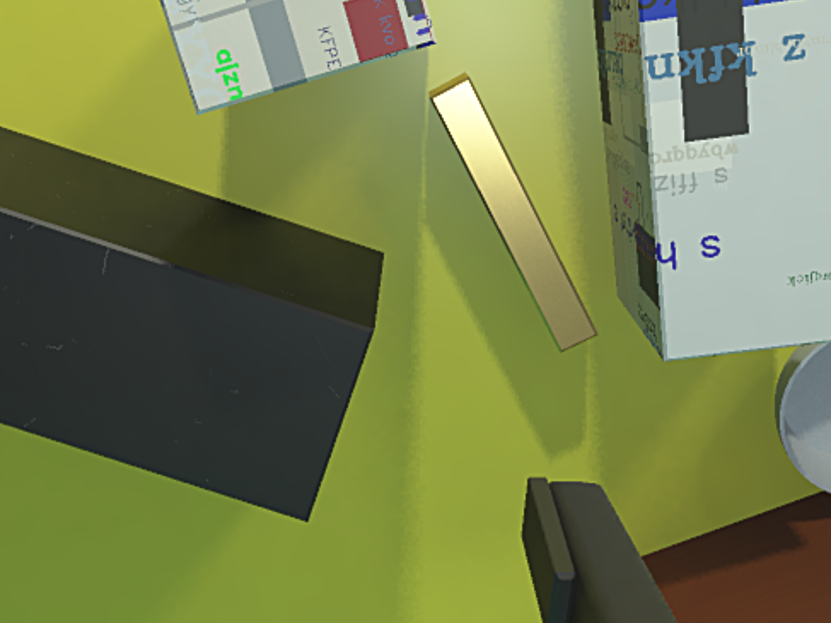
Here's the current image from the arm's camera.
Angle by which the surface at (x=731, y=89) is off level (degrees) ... 0 deg
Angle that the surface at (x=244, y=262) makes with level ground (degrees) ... 90 deg
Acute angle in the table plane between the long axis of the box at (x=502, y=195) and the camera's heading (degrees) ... 27 deg
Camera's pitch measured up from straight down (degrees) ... 16 deg
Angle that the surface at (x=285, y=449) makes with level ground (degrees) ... 0 deg
